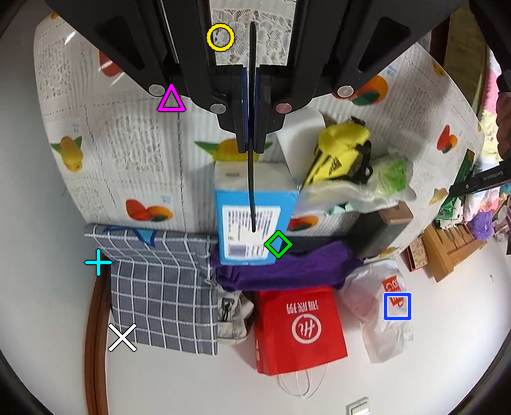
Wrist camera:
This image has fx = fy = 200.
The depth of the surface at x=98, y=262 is 479 mm.
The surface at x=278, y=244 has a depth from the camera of 268 mm.
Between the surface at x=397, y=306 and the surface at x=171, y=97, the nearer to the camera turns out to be the surface at x=171, y=97.
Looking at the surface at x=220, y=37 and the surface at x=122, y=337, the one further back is the surface at x=122, y=337.
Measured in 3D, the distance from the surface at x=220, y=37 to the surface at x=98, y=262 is 690 mm.
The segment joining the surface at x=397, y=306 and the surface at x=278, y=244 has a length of 463 mm.
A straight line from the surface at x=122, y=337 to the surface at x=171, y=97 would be 523 mm long.
